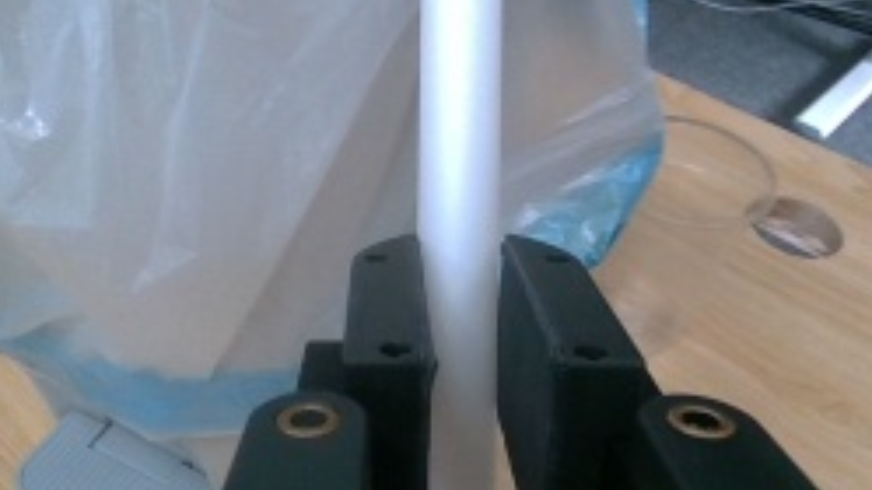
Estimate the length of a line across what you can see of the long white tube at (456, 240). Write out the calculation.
Actual size ≈ 1.0 cm
Opposite edges: (421, 240), (498, 241)
Size in pixels = √((498 - 421)² + (241 - 240)²) = 77 px
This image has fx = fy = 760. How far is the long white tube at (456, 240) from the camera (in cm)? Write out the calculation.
Depth = focal length · actual size / size in pixels = 760 · 1.0 / 77 = 9.9 cm
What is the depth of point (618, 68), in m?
0.20
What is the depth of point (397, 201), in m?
0.15
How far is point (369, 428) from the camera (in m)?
0.08
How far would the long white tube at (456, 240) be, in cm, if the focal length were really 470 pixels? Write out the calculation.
Depth = focal length · actual size / size in pixels = 470 · 1.0 / 77 = 6.1 cm
